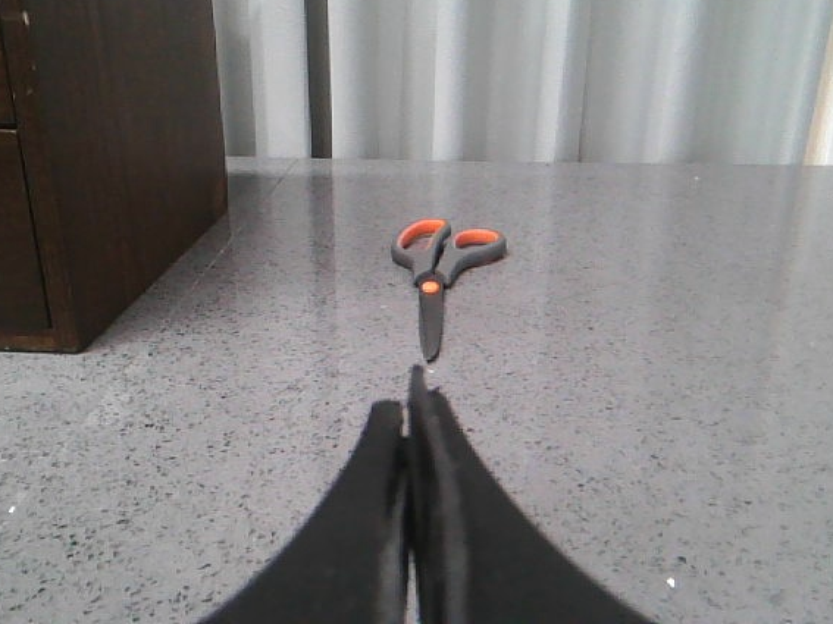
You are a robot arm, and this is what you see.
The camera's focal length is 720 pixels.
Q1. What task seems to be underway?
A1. Probably reaching to pick up the scissors.

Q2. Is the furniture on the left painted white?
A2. No, it's dark brown.

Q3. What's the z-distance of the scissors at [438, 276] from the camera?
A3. The camera is 44.9 centimetres from the scissors at [438, 276].

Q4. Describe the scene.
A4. A pair of scissors with grey and orange handles lies on a speckled grey surface, with dark gripper fingers in front of it. A dark brown piece of furniture stands on the left, and pale vertical folds like a curtain run across the back.

